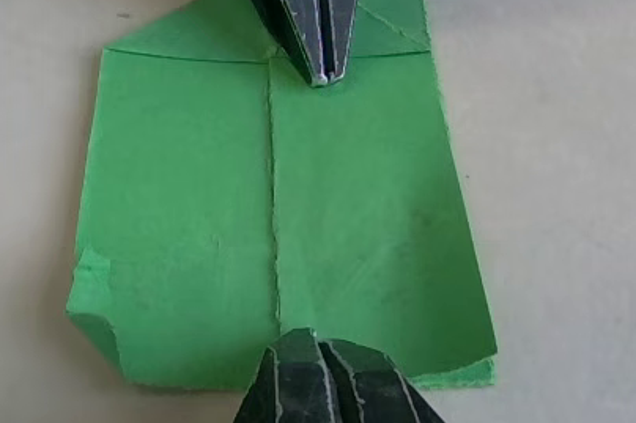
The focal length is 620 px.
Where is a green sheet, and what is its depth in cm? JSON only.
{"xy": [257, 205], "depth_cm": 11.8}
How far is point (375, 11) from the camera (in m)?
0.138
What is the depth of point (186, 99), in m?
0.128
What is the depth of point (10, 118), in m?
0.124
